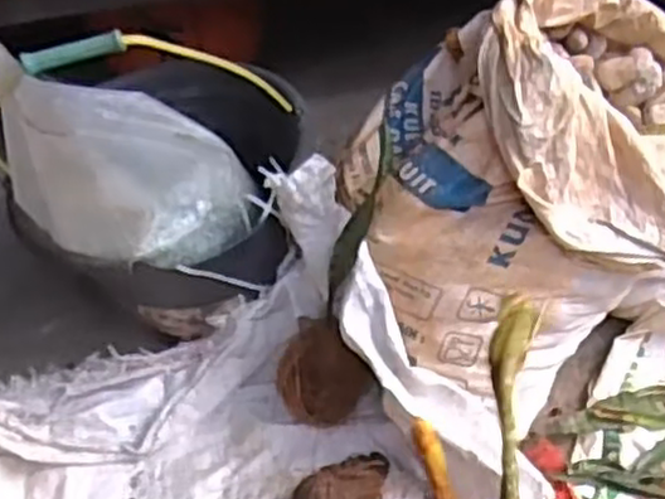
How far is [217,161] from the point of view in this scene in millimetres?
835

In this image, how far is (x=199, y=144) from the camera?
85.2cm

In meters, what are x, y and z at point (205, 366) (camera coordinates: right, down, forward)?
(-0.116, 0.117, 0.876)

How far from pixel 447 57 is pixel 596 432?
0.385 meters

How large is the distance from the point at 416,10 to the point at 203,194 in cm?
46.2

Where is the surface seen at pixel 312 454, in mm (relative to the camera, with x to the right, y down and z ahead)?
(-13, 197, 824)

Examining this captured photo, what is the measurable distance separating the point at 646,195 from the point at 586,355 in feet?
0.714

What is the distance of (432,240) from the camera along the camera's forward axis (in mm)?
732

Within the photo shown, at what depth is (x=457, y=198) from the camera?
71.5 centimetres

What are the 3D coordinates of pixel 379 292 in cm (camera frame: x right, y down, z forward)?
(4.6, 3.9, 74.9)

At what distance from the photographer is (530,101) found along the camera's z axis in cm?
66.2

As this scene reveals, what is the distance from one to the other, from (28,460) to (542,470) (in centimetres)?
48.0

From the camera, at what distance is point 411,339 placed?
75.0cm

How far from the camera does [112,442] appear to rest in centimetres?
86.5

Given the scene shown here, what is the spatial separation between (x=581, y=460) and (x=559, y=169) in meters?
0.282

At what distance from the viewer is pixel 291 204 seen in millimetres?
777

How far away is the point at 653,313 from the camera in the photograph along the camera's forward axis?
31.71 inches
